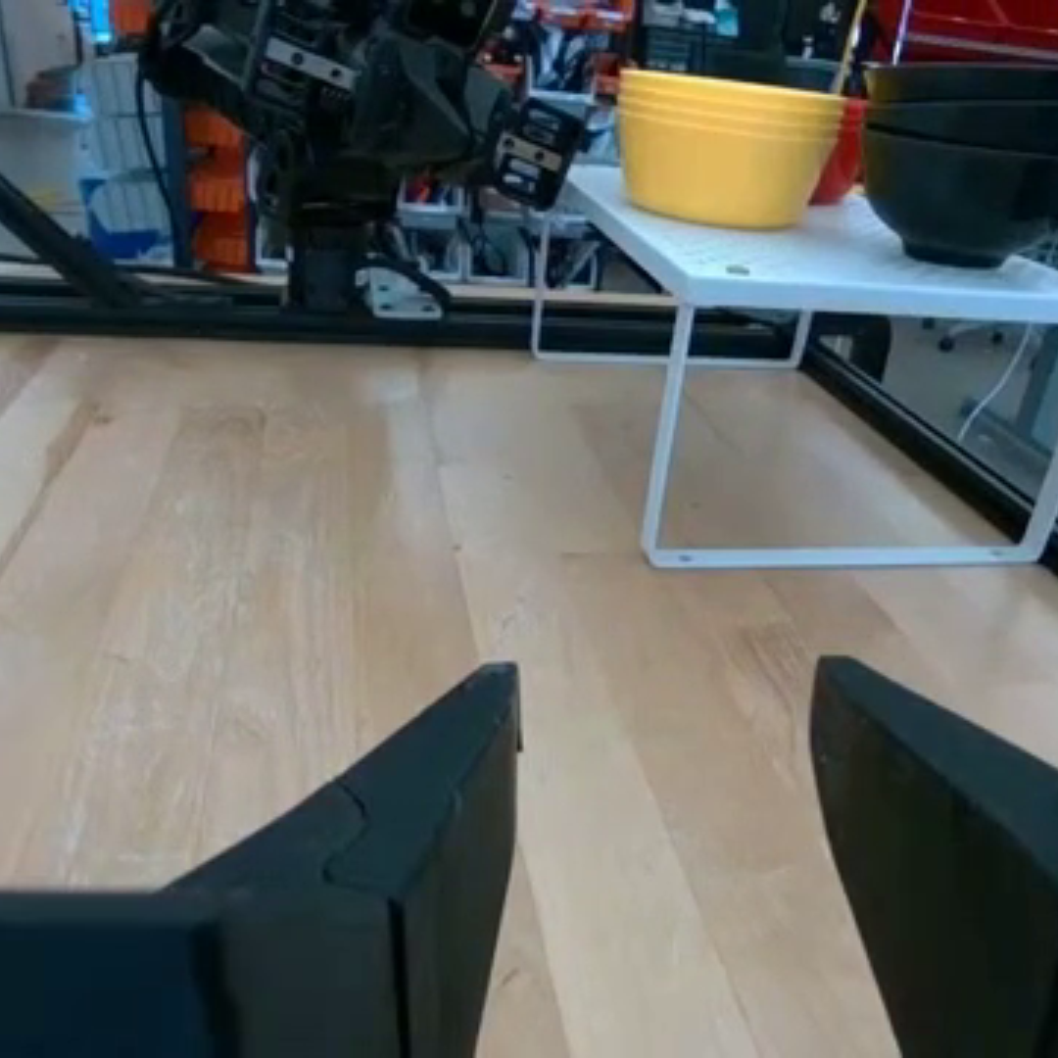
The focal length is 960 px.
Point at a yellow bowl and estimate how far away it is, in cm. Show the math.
Position in the image: (727, 177)
Endpoints: (625, 162), (812, 185)
Apparent size = √((812 - 625)² + (185 - 162)²) = 188 px
Real size ≈ 9.6 cm
Distance = focal length × real size / apparent size = 960 × 9.6 / 188 = 49.0 cm
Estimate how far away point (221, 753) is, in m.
0.31
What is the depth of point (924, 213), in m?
0.43
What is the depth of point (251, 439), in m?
0.53
